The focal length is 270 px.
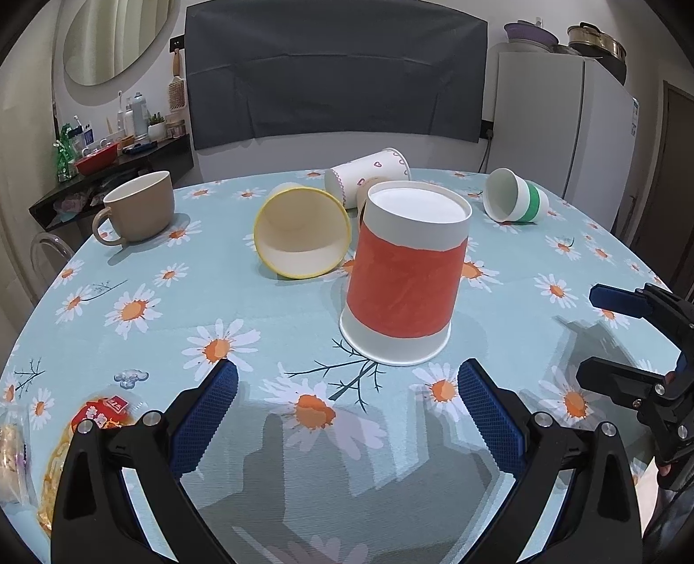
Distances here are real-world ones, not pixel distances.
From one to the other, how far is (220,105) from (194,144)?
17.5cm

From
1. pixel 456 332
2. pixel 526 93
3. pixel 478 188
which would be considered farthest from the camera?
pixel 526 93

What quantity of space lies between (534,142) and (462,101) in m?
0.34

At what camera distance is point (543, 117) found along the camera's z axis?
66.5cm

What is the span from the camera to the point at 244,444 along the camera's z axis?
115 mm

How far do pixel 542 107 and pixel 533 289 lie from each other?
94.3 centimetres

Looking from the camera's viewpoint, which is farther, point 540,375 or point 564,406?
point 540,375

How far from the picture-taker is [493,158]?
1.01 m

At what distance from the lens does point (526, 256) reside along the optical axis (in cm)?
26.8

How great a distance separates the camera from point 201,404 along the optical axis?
0.237ft

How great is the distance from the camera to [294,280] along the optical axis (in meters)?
0.22

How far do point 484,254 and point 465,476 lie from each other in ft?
0.74

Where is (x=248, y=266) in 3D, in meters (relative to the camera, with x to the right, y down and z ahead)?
(-0.089, -0.014, 0.235)

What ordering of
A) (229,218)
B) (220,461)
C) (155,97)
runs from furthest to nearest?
1. (155,97)
2. (229,218)
3. (220,461)

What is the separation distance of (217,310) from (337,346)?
96 millimetres

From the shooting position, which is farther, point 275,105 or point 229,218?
point 275,105

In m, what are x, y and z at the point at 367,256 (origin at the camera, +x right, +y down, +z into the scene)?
(0.010, -0.012, 0.134)

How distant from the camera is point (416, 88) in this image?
82.8 cm

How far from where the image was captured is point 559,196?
709 mm

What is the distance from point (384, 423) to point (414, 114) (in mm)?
1080

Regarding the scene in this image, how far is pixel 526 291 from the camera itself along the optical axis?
0.713 feet

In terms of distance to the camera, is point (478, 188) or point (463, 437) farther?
point (478, 188)

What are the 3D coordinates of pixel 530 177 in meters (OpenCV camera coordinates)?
(0.707, -0.405, 0.832)
